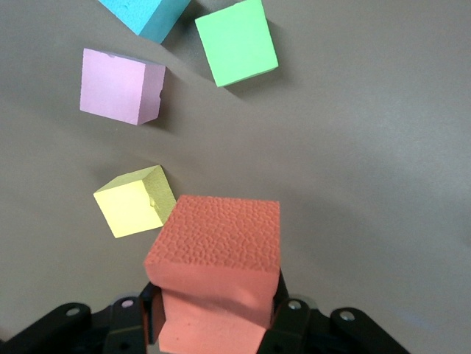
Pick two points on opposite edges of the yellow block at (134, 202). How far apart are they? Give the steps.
Physical size ≈ 8.3 cm
Edge pixels: (103, 216), (170, 188)
Size in pixels = √((170 - 103)² + (216 - 188)²) = 73 px
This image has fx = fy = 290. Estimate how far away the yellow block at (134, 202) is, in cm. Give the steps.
Depth = focal length × physical size / size in pixels = 290 × 8.3 / 73 = 33.0 cm
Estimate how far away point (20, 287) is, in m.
0.448
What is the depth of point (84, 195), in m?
0.385
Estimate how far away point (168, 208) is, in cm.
34.9
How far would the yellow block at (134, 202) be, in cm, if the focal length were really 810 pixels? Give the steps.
Depth = focal length × physical size / size in pixels = 810 × 8.3 / 73 = 92.1 cm
